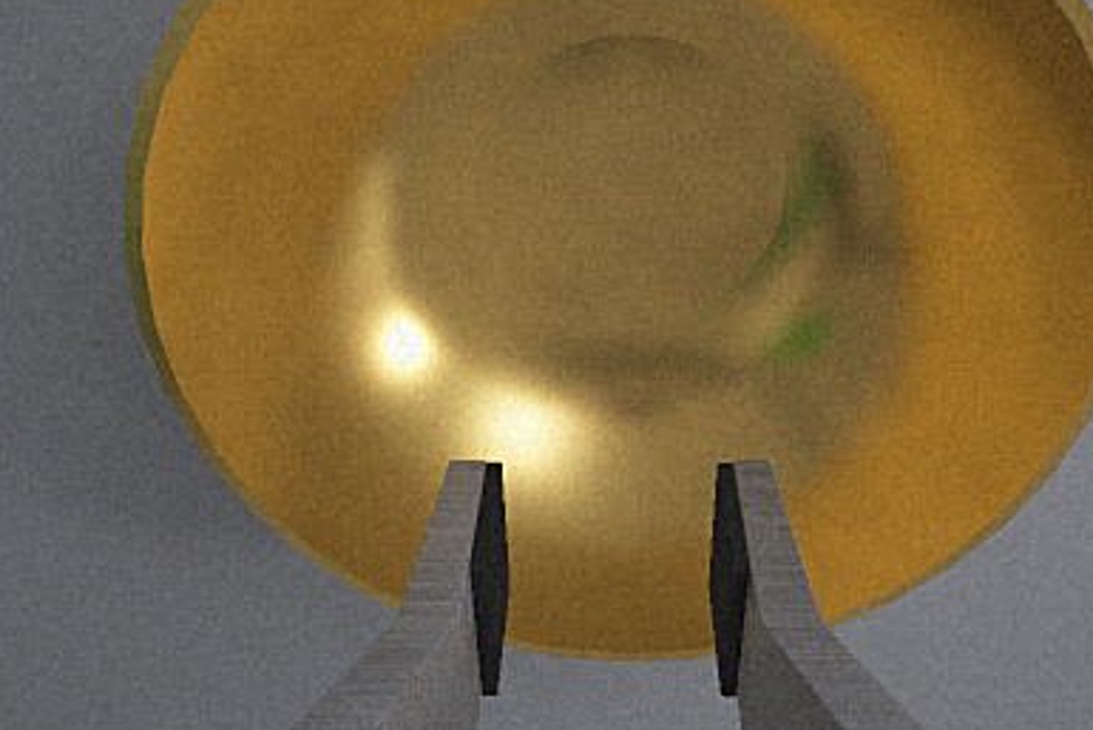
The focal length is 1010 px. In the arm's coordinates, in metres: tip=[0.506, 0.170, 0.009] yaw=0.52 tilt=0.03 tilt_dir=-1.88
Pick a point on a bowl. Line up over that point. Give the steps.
Bowl: pixel (637, 197)
Going straight down, the gripper lands at: (620, 191)
Gap right in the image ≈ 0.004 m
Gap up in the image ≈ -0.001 m
Image right, in the arm's axes = (cos(yaw), sin(yaw)) = (cos(0.52), sin(0.52)) = (0.868, 0.497)
Image up, in the arm's axes = (-sin(yaw), cos(yaw)) = (-0.497, 0.868)
Move = gap right · image right + gap up · image up = 0.004 · (0.868, 0.497) + (-0.001) · (-0.497, 0.868) = (0.004, 0.001) m
Goal = tip + move = (0.506, 0.170) + (0.004, 0.001) = (0.510, 0.171) m
Distance to move = √(0.004² + 0.001²) = 0.004 m
Already lined up (within 0.02 m)? 0.004 < 0.02, so yes
